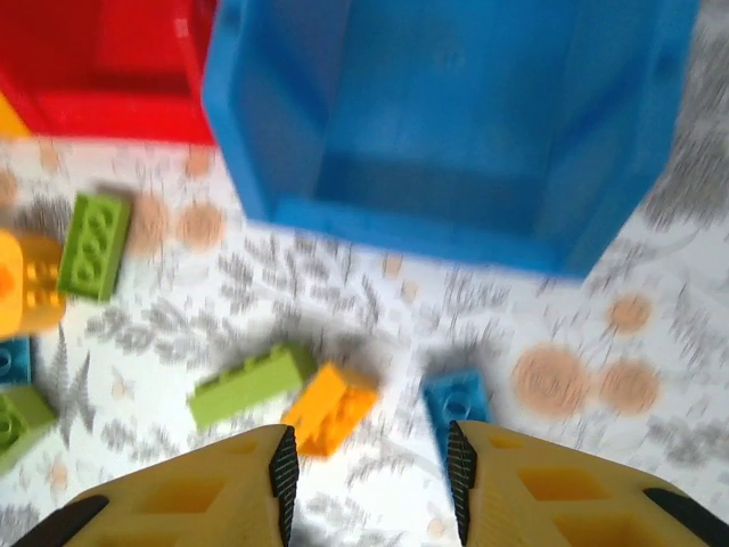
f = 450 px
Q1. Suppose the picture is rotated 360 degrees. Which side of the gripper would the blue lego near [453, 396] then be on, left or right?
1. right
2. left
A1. 1

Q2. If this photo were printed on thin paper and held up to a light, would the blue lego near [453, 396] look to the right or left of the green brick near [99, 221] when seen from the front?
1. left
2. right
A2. 2

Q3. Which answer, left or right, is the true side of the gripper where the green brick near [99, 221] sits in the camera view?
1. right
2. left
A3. 2

